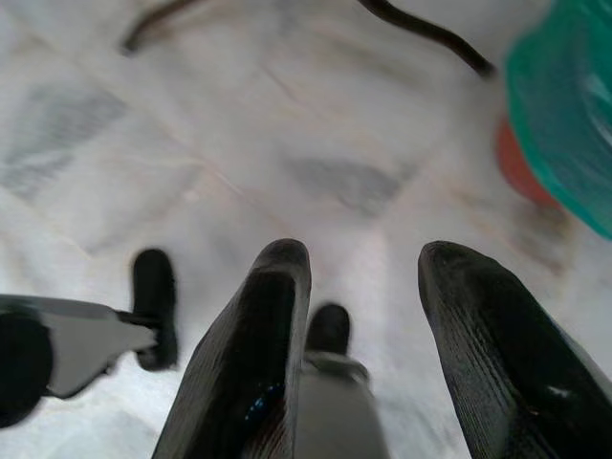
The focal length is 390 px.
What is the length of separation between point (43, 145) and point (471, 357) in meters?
0.824

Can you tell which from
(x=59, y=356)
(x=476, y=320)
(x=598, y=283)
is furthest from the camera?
(x=598, y=283)

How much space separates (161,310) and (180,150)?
271 mm

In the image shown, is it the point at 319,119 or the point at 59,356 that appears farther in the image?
the point at 319,119

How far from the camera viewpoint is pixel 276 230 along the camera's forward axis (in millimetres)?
639

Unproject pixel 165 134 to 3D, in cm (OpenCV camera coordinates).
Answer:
(-24.7, -16.2, 67.7)

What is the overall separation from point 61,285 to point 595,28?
0.799 metres

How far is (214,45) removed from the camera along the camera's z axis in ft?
2.374

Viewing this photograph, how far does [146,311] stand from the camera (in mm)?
583

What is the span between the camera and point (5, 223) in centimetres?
67.2

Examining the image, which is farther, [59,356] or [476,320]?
[59,356]

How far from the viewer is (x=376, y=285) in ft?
2.034

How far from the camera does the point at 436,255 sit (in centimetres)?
9.1

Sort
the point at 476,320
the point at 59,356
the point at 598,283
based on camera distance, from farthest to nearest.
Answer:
the point at 598,283 → the point at 59,356 → the point at 476,320

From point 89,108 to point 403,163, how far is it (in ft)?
1.904

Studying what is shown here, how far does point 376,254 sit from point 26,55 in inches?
31.71

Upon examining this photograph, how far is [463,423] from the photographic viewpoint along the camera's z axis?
0.245 ft

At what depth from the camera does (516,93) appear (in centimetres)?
45.2

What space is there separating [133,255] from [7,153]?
31.5 cm

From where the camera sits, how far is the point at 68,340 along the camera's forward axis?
14.29 inches

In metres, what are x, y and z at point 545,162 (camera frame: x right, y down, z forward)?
(0.263, -0.071, 0.421)

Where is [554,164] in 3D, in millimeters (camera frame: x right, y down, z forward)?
(267, -66, 413)

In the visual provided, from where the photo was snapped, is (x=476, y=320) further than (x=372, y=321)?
No
